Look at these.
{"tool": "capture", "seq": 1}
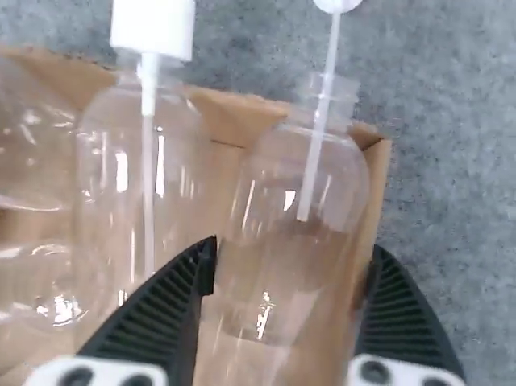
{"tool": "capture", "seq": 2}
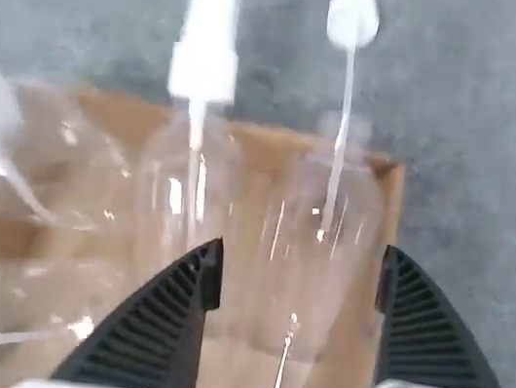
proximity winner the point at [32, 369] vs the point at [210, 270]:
the point at [210, 270]
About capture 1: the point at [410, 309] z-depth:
3.8 in
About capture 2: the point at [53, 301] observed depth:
8.4 in
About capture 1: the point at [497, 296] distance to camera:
6.3 in
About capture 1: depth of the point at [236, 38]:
7.2 in
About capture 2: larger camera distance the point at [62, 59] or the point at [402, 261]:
the point at [62, 59]
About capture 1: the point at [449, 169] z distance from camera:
6.6 in
